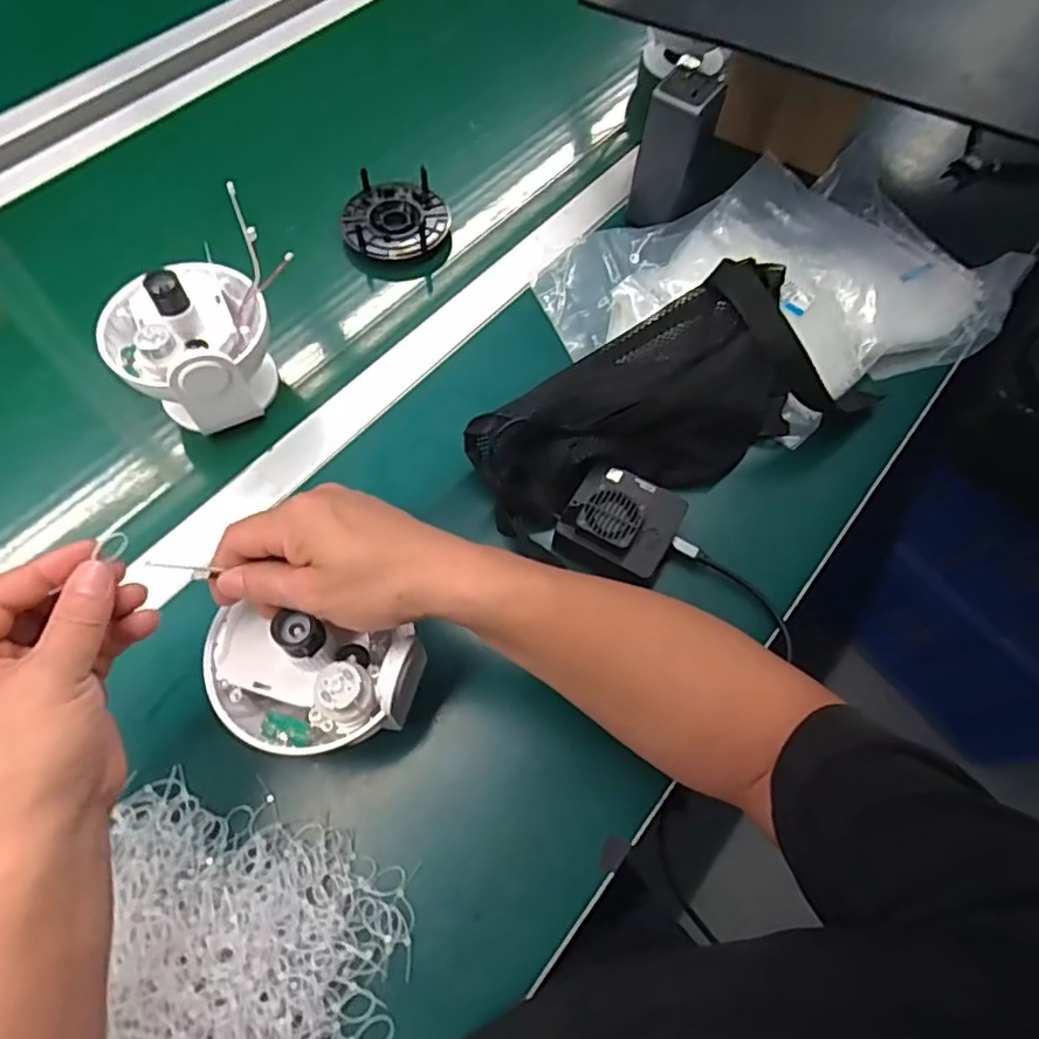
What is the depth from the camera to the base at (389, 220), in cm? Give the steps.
Edges: (340, 217), (451, 217)
Real size across the view: about 10.7 cm
Size in pixels = 451 - 340 = 111 px
Focal length: about 650 px
Distance = focal length * real size / size in pixels = 650 * 10.7 / 111 = 62.7 cm
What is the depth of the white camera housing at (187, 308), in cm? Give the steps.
Edges: (111, 372), (254, 228)
Real size across the view: about 15.5 cm
Size in pixels = sqrt((254 - 111)^2 + (372 - 228)^2) = 203 px
Distance = focal length * real size / size in pixels = 650 * 15.5 / 203 = 49.6 cm
